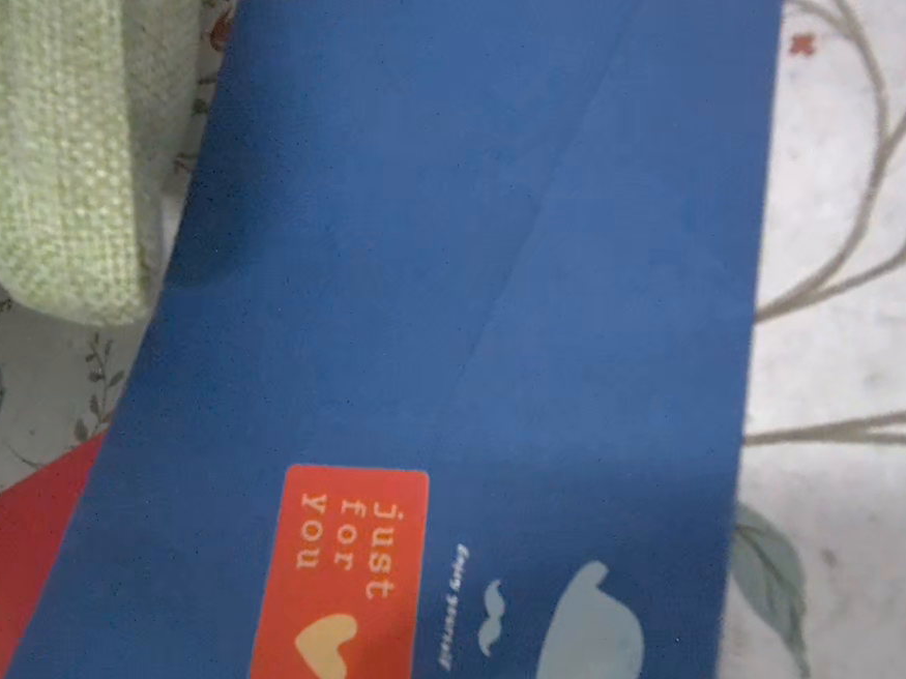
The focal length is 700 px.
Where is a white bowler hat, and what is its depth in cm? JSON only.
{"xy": [590, 647], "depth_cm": 10.4}
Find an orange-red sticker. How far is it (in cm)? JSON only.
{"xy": [340, 594], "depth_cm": 12.4}
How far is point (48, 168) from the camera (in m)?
0.103
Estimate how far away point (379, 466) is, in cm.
12.6
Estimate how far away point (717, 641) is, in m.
0.097
